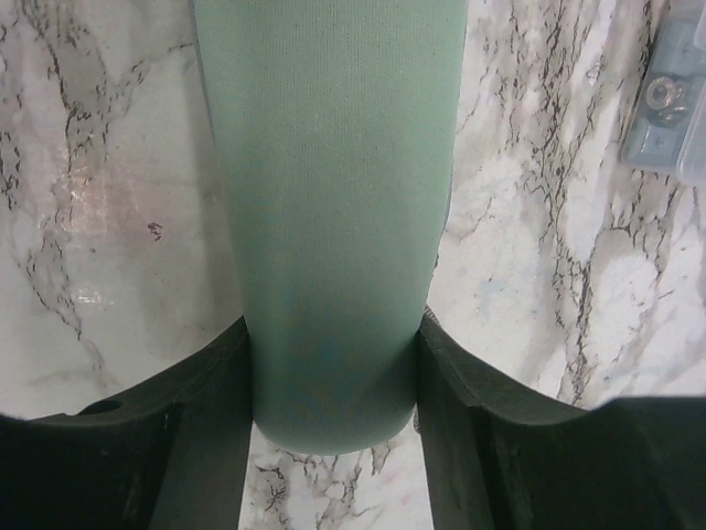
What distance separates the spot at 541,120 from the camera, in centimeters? 17.9 centimeters
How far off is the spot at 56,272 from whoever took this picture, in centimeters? 14.4 centimeters
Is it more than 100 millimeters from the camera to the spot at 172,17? yes
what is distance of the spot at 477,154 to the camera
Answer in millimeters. 176 millimeters
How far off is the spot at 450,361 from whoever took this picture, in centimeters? 10.0 centimeters
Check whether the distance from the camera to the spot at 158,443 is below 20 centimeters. yes
